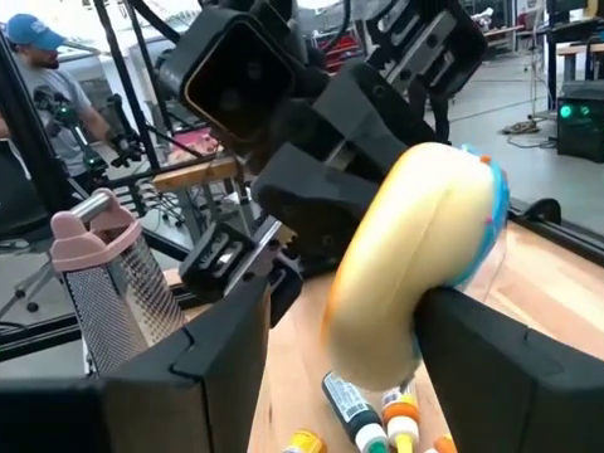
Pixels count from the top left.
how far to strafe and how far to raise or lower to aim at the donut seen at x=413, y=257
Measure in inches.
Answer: Right 0.6 inches and up 0.6 inches
